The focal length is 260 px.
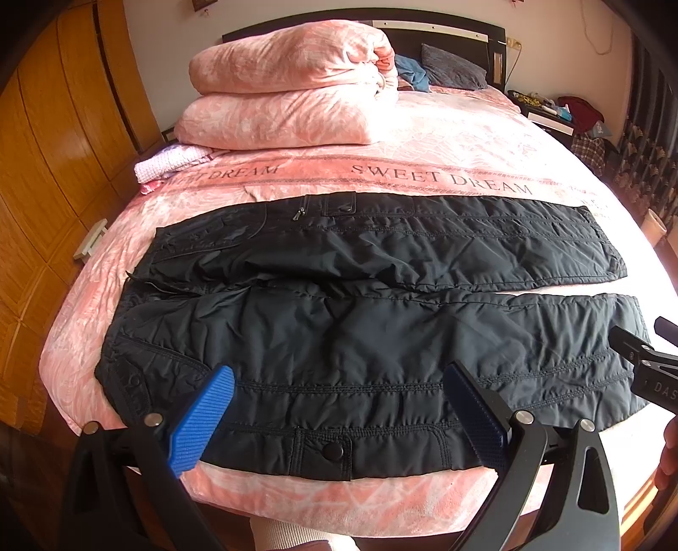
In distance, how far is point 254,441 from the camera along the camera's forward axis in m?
0.213

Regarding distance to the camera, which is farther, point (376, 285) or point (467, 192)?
point (467, 192)

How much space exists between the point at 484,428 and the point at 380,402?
0.172 meters

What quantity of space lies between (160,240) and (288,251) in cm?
28.7

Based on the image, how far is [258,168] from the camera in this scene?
56.1cm

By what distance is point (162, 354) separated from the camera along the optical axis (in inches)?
10.27

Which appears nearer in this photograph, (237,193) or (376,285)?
(376,285)

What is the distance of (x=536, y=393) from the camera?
0.680ft

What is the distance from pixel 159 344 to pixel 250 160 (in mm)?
522

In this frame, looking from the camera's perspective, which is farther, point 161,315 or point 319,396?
point 161,315

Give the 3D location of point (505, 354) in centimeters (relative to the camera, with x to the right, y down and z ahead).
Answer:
(18.8, 7.4, 24.1)

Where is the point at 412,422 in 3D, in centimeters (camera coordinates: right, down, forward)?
(7.0, 12.6, 21.5)

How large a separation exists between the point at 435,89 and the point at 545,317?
1.378 metres

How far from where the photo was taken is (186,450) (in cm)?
6.3

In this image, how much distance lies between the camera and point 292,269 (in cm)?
30.8

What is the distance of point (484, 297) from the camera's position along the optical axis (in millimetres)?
279

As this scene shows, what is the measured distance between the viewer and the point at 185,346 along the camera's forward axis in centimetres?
27.0

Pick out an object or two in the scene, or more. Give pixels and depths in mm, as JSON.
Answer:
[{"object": "bed", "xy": [382, 170], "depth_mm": 496}, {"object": "folded pink duvet", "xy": [288, 93], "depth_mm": 525}, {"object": "snap button", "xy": [327, 452], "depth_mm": 205}, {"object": "small white cloth", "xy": [170, 161], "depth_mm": 607}]
